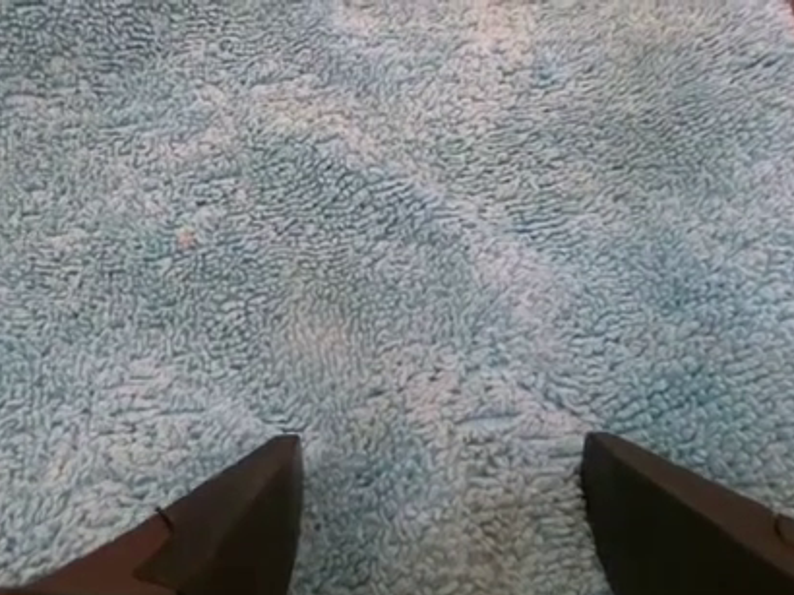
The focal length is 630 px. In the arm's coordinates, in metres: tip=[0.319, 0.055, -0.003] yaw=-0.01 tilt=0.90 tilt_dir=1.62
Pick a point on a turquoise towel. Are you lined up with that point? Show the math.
Turquoise towel: at (440, 233)
Spot straight below the gripper: (441, 476)
Error right in the picture: about 0.002 m
Error up in the picture: about 0.056 m
Picture right, in the arm's axes = (cos(yaw), sin(yaw)) = (cos(-0.01), sin(-0.01)) = (1.000, -0.010)
Picture up, in the arm's axes = (-sin(yaw), cos(yaw)) = (0.010, 1.000)
Move = error right * picture right + error up * picture up = 0.002 * (1.000, -0.010) + 0.056 * (0.010, 1.000) = (0.003, 0.056) m
Goal = tip + move = (0.319, 0.055) + (0.003, 0.056) = (0.322, 0.111) m
Length of the move = sqrt(0.003^2 + 0.056^2) = 0.056 m
Lined up (within 0.02 m)? 0.056 >= 0.02, so no
